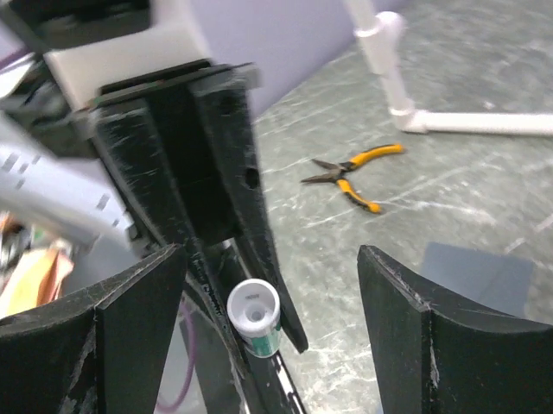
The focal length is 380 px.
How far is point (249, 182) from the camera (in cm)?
16.5
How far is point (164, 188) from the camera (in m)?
0.153
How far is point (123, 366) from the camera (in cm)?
9.3
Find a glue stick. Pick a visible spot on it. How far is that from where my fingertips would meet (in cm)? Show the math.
Where the fingertips would meet: pixel (272, 252), depth ≈ 14.9 cm
Glue stick: pixel (253, 304), depth ≈ 15.1 cm
Forward = object depth - fingertip depth = 15.1 - 14.9 = 0.2 cm
Right of the fingertips ≈ -0.8 cm
Down from the fingertips ≈ 2.1 cm
Straight-line distance = √(forward² + right² + down²) = √(0.2² + (-0.8)² + 2.1²) = 2.3 cm
